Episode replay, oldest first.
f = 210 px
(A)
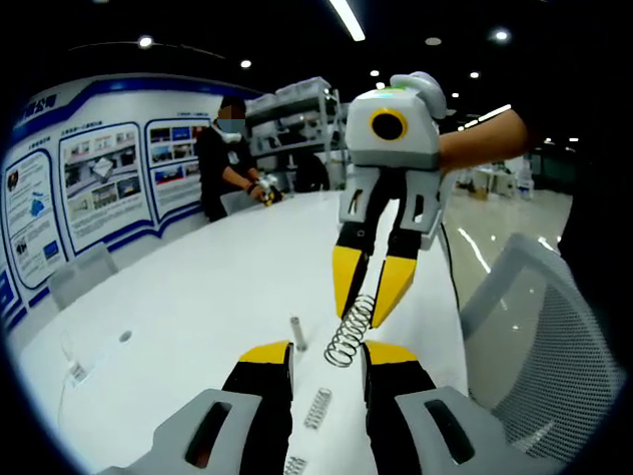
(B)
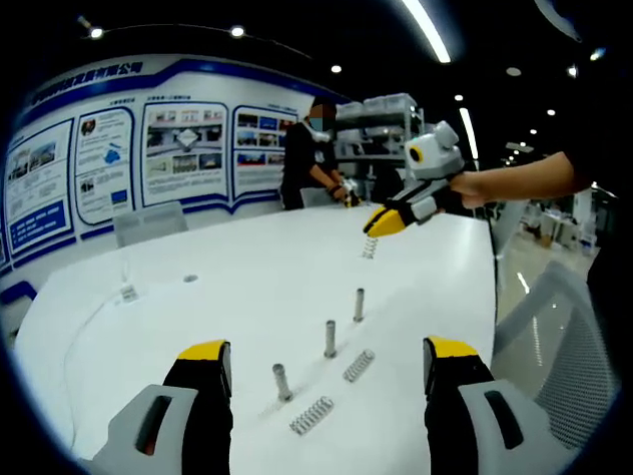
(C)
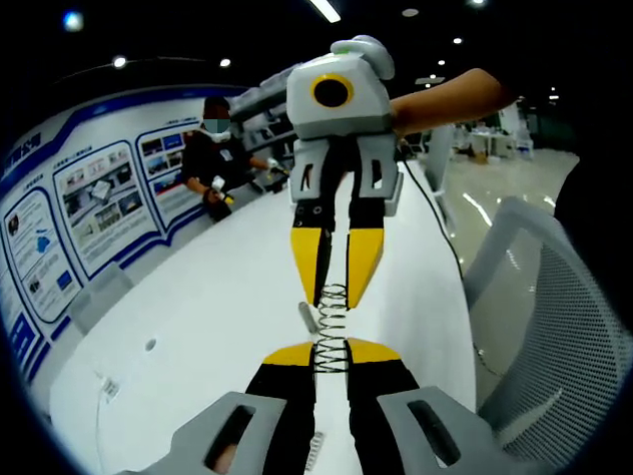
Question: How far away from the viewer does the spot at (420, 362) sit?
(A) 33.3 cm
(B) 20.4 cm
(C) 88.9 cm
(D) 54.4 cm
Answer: B

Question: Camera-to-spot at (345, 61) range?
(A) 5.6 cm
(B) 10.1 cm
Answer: B

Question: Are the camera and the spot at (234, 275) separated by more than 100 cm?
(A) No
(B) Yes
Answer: A

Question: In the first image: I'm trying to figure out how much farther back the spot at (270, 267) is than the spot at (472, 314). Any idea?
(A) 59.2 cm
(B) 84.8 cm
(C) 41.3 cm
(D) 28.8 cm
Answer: D

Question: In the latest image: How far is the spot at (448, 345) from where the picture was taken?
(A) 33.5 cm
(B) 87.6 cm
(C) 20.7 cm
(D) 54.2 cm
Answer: C

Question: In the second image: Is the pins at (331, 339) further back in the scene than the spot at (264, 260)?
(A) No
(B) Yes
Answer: A

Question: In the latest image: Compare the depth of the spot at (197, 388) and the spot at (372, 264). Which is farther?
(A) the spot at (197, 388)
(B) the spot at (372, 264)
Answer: A

